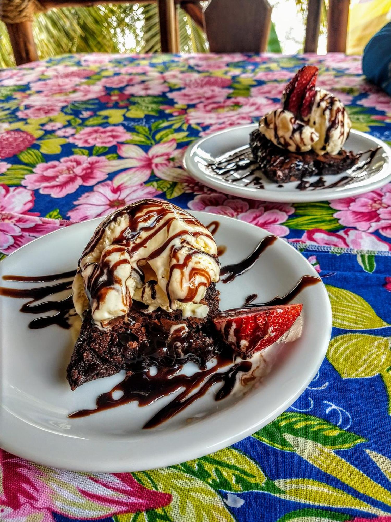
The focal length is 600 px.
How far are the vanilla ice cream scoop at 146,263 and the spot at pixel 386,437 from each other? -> 12.8 centimeters
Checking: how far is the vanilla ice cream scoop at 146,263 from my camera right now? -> 27.9 centimeters
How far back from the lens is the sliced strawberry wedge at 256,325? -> 26.3 centimeters
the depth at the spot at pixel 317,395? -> 25.7 centimeters
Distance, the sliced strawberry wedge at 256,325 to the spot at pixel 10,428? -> 11.0 centimeters
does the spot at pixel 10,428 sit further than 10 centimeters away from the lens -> yep
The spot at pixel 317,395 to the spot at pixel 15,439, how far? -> 12.5 centimeters
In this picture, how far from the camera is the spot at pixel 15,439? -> 22.7 centimeters
